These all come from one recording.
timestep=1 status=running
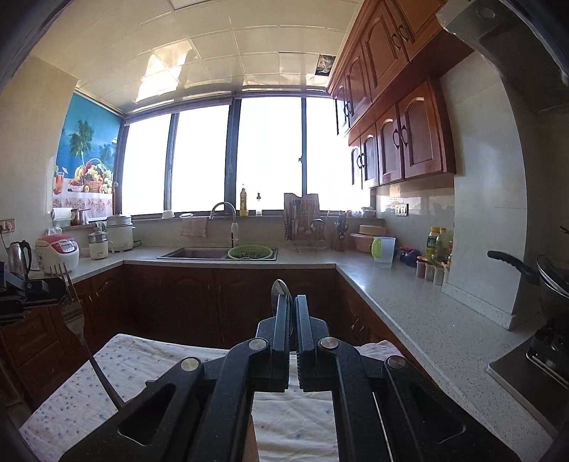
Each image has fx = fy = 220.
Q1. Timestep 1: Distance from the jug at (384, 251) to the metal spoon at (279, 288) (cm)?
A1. 110.0 centimetres

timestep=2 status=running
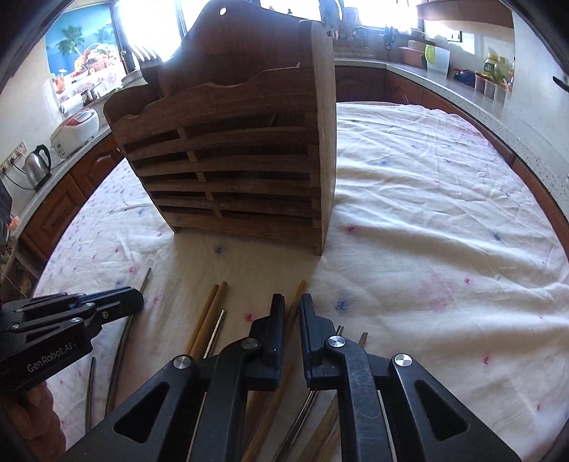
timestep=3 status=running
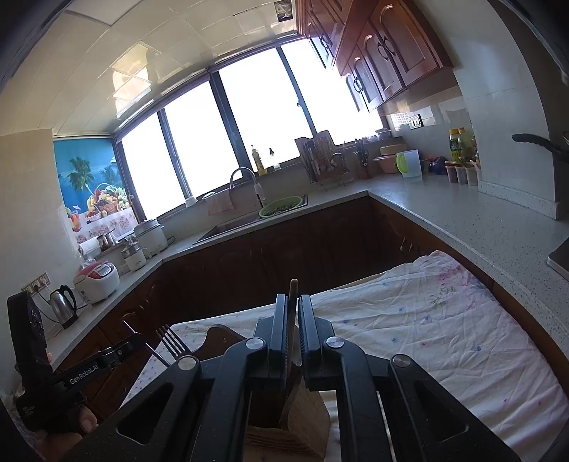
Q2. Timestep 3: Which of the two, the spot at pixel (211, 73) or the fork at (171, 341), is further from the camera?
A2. the spot at pixel (211, 73)

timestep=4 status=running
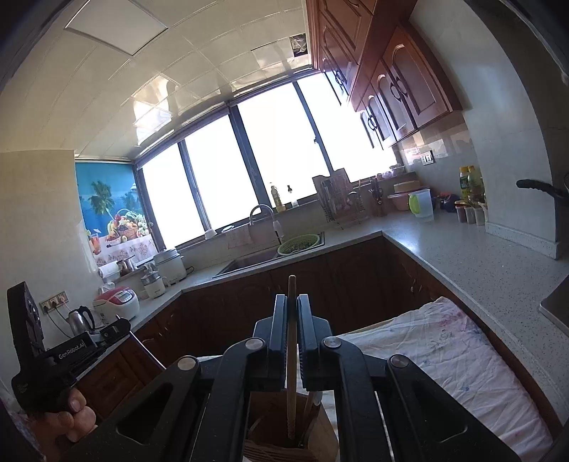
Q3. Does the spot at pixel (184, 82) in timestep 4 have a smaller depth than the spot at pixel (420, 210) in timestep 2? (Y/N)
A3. N

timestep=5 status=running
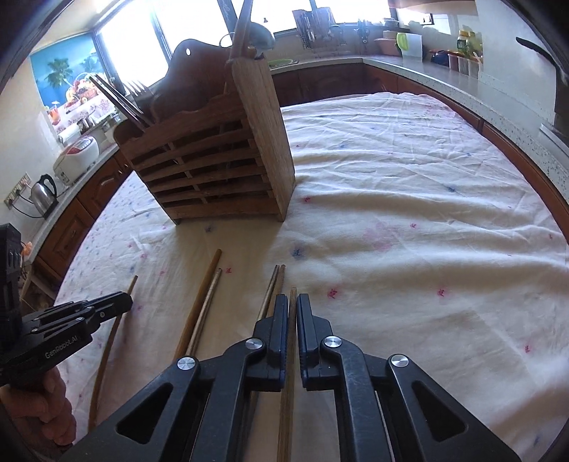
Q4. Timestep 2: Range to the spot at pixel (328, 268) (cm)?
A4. 14.3 centimetres

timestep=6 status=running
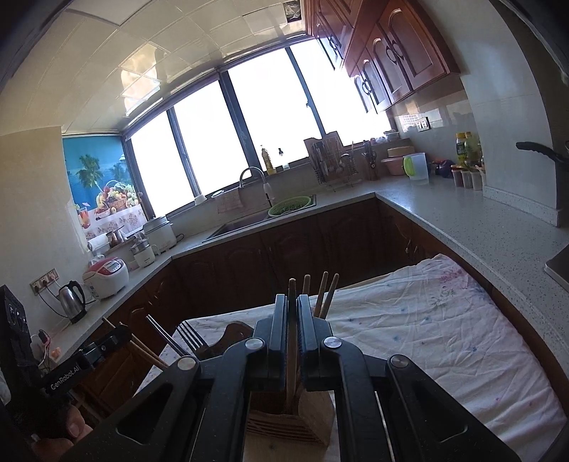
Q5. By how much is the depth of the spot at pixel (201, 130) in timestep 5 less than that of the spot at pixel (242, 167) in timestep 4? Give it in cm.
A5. 183.6 centimetres

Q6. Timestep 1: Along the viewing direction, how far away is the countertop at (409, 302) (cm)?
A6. 63.8 centimetres

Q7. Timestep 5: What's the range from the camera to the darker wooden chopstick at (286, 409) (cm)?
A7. 9.7 centimetres

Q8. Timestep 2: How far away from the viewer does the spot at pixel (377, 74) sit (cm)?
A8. 79.2 centimetres

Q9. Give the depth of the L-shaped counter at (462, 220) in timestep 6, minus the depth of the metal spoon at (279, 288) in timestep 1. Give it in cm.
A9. 35.0 centimetres

